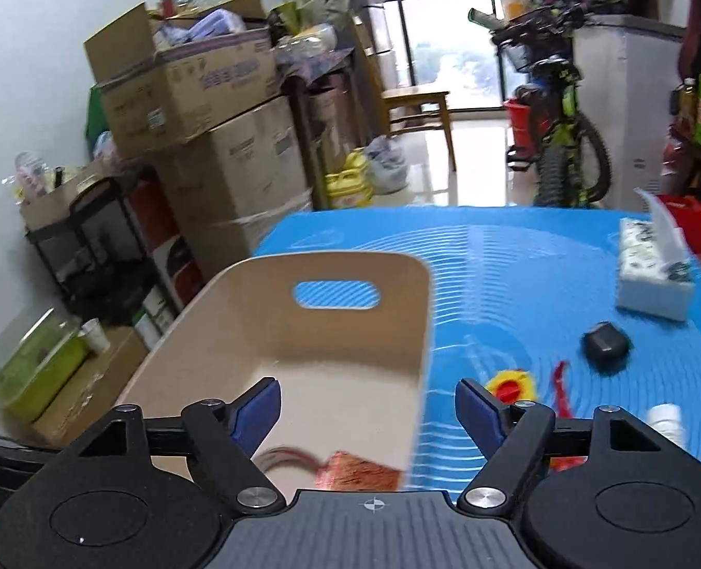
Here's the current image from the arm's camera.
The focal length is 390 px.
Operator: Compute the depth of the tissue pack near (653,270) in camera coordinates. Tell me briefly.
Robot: Depth: 32.0 cm.
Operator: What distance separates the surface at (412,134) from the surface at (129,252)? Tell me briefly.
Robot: Approximately 208.2 cm.
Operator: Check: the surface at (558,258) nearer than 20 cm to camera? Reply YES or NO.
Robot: NO
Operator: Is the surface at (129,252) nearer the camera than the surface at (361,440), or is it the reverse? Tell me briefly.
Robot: Pretty sure it's the surface at (361,440).
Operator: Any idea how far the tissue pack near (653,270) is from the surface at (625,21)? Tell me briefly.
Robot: They're about 118.9 cm apart.
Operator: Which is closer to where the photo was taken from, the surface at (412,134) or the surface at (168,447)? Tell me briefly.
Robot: the surface at (168,447)
